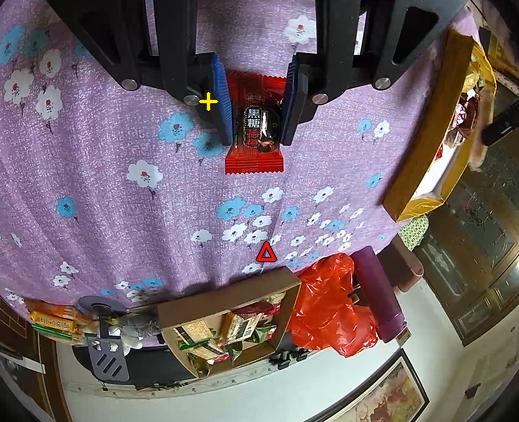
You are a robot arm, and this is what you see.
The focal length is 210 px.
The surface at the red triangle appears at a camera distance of 25.6 cm.
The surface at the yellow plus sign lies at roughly 7.6 cm from the camera.
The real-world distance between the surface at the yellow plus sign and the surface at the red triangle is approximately 20.5 cm.
